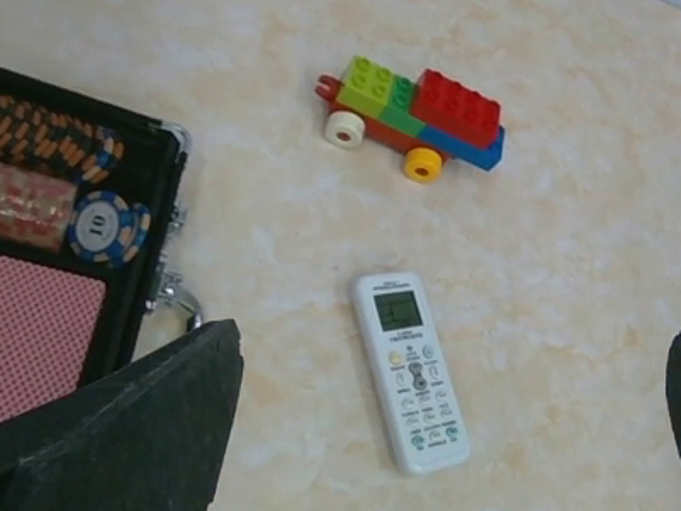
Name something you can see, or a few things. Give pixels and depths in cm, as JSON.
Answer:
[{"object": "table", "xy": [598, 404], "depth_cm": 53.8}, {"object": "red-backed card deck", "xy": [22, 338], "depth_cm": 39.4}]

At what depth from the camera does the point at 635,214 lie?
639mm

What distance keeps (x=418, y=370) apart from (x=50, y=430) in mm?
393

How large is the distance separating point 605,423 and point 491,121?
24.2 centimetres

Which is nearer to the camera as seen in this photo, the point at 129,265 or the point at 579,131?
the point at 129,265

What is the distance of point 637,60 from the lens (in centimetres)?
73.5

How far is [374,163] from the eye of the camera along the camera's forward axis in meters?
0.551

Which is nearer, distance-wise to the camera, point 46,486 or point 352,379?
point 46,486

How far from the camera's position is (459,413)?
1.544ft

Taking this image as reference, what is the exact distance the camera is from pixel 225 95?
0.526 m

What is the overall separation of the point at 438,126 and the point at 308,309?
0.161 m

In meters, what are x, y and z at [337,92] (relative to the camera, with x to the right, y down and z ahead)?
(-0.001, -0.117, 0.530)

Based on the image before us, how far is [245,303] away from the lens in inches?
18.48

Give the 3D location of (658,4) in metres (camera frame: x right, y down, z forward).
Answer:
(0.364, -0.290, 0.797)

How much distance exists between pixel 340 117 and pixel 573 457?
29.5 cm

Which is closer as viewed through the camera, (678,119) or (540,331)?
(540,331)

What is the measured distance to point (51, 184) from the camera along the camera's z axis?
0.409 meters

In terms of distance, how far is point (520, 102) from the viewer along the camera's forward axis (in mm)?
639
